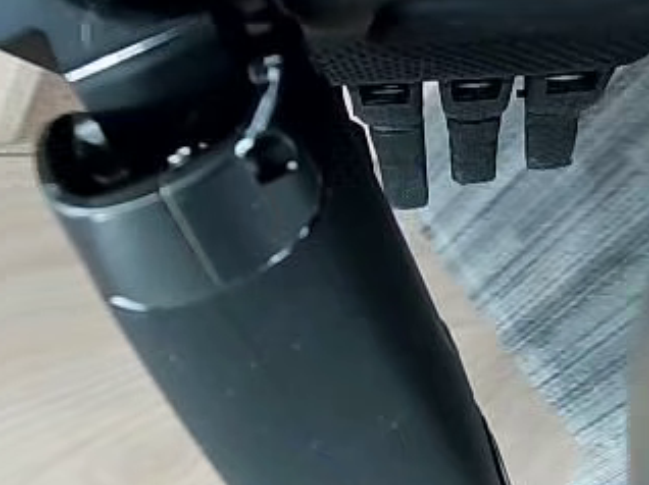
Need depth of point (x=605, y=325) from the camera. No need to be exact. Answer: It's about 597 mm away.
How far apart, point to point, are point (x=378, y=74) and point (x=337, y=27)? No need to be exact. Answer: I'd say 23 mm.
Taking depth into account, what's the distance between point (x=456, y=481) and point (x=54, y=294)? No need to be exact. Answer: Estimated: 395 mm.
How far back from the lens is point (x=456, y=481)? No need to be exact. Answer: Maybe 70 mm.
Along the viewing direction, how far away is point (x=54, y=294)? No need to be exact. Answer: It's 419 mm away.
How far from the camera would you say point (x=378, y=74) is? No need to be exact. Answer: About 83 mm from the camera.
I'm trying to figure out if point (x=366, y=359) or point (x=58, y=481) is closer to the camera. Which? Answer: Point (x=366, y=359) is in front.
